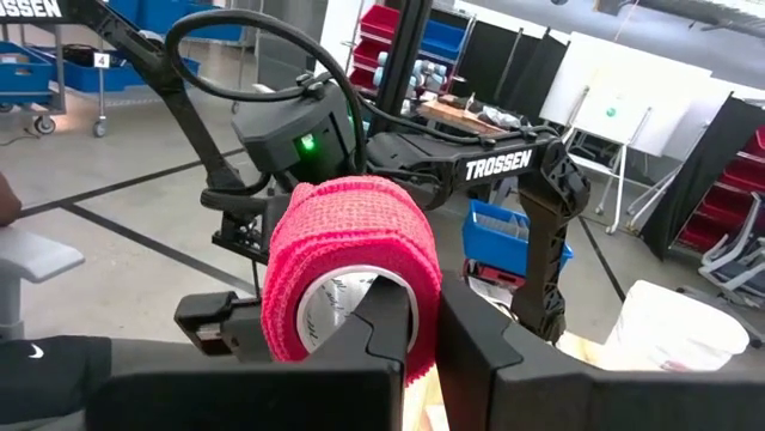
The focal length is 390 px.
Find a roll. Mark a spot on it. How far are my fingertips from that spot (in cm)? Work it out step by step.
Where the fingertips would meet: at (421, 283), depth ≈ 10.9 cm
Roll: at (350, 269), depth ≈ 8.5 cm
Ahead = object depth − fingertip depth = 8.5 − 10.9 = -2.4 cm
Right of the fingertips ≈ -1.8 cm
Down from the fingertips ≈ -0.7 cm
Distance = √(ahead² + right² + down²) = √((-2.4)² + (-1.8)² + (-0.7)²) = 3.1 cm
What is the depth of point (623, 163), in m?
4.375
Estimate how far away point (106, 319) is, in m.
1.587
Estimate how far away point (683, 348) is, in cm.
159.8
